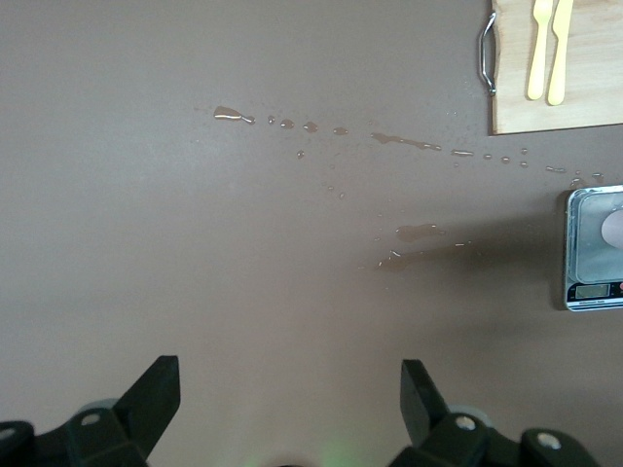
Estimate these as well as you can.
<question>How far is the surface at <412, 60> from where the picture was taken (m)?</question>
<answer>Estimated at 0.567 m.</answer>
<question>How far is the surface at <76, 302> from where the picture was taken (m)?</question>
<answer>Estimated at 0.639 m.</answer>
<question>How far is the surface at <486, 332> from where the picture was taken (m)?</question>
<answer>Estimated at 0.650 m.</answer>
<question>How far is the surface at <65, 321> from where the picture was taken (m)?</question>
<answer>Estimated at 0.645 m.</answer>
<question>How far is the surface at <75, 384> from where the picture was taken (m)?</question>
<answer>Estimated at 0.668 m.</answer>
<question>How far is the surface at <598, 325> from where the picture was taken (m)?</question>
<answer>Estimated at 0.647 m.</answer>
